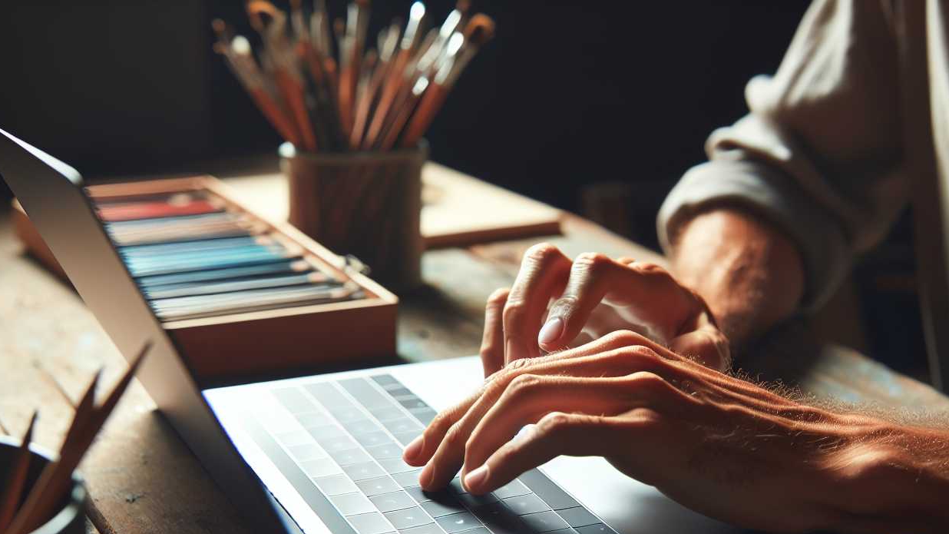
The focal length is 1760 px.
How far is the laptop keyboard at [448, 519] to the laptop at [380, 496]?
Answer: 1.4 inches.
The laptop keyboard at [448, 519] is how far from the camera?
Answer: 27.4 inches.
How wide do my fingers need to spread to hold the shirt cuff at [769, 208]?
Answer: 4.6 inches.
